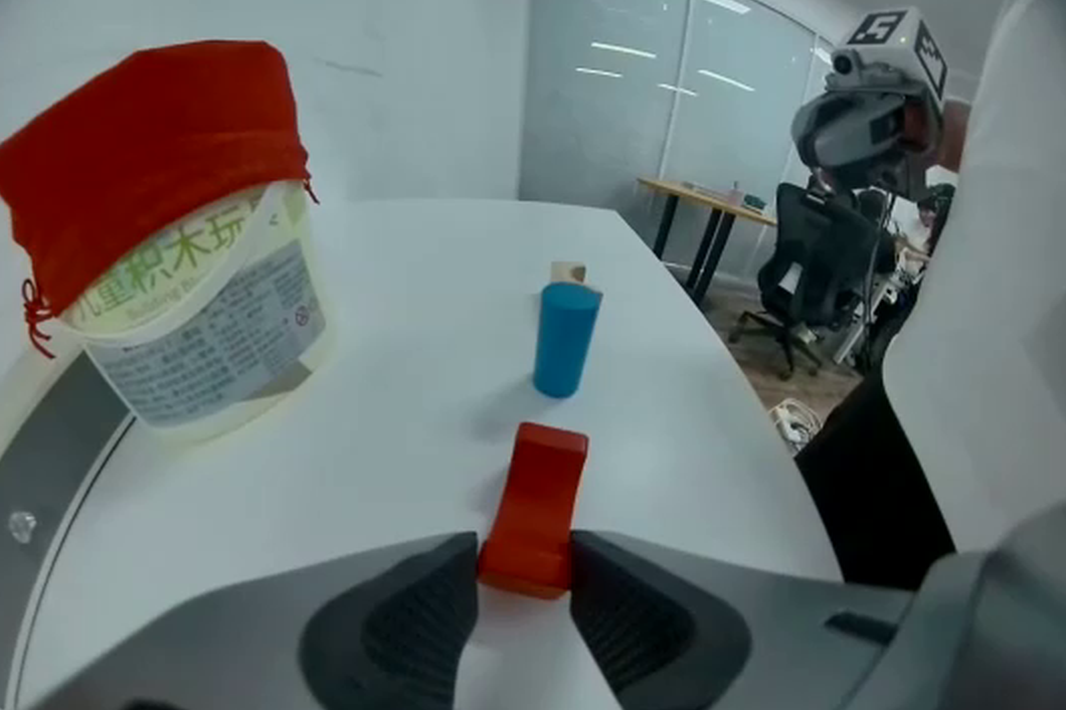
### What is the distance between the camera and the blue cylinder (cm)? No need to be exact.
14

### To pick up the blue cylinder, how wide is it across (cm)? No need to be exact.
3

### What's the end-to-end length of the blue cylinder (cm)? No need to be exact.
6

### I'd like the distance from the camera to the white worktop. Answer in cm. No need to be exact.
15

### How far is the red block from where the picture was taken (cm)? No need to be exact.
12

